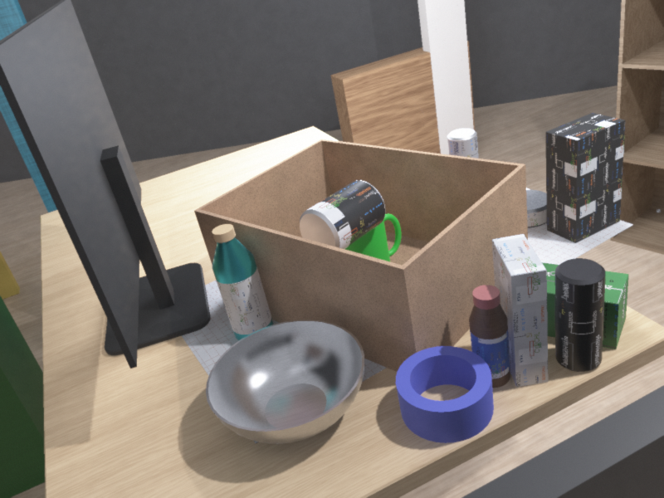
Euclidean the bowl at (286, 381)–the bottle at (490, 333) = 0.28 metres
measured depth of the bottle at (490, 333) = 0.69 metres
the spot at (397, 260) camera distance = 1.02 metres
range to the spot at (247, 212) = 1.01 metres
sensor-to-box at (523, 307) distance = 0.67 metres
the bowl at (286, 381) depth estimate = 0.80 metres
